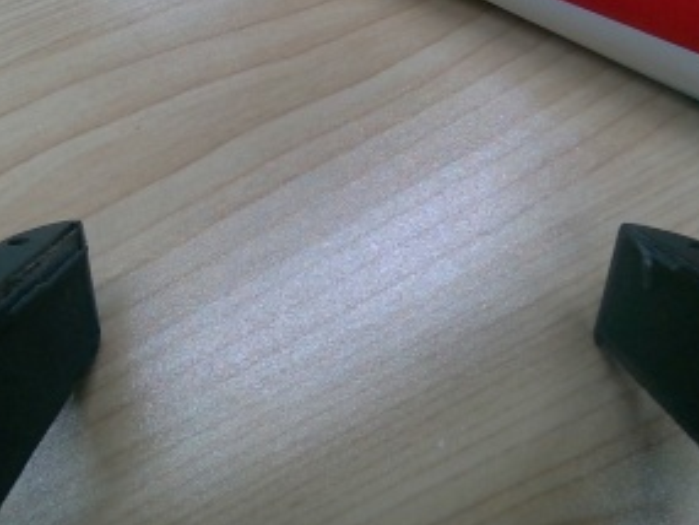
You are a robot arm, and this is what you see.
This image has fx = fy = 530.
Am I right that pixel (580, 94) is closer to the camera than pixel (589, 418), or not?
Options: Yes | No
No

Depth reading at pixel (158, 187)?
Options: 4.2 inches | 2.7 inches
4.2 inches

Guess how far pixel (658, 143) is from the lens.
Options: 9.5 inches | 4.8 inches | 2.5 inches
4.8 inches

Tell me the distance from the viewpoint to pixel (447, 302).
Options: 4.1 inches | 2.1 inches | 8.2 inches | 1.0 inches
4.1 inches

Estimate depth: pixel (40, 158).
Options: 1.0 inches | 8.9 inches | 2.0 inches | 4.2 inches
4.2 inches

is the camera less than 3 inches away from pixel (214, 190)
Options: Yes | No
No

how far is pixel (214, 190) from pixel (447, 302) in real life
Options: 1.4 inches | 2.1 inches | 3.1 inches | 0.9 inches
2.1 inches

